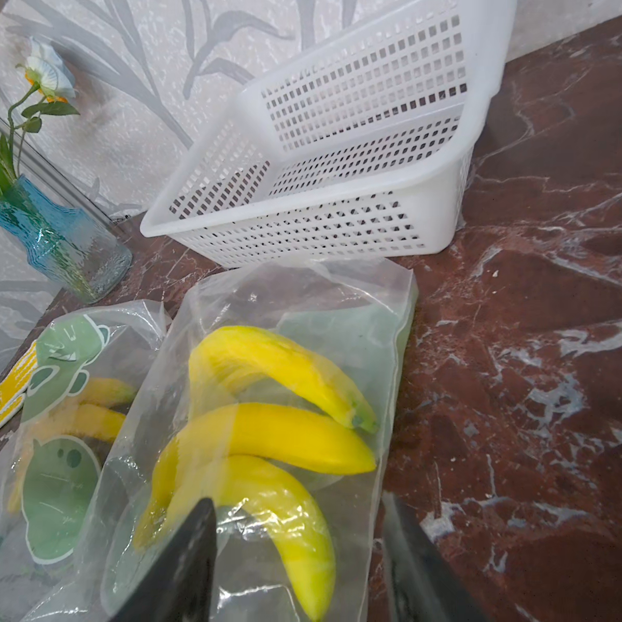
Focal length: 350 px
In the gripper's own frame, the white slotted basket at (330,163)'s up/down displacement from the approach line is five centimetres up.
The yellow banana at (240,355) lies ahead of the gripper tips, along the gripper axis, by sixteen centimetres.
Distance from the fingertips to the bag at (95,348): forty-one centimetres.
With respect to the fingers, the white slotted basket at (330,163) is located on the right.
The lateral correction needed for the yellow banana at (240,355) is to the left.
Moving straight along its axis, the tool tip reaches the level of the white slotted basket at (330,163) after forty-two centimetres.
